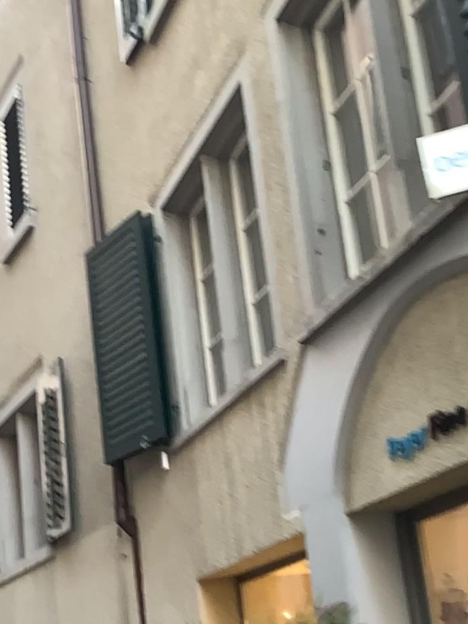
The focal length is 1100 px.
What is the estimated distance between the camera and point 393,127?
4819mm

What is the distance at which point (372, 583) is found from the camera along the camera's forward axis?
4.59 m

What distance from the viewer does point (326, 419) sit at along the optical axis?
4.81 m

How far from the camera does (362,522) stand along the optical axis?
459cm

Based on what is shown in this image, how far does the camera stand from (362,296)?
4631 millimetres
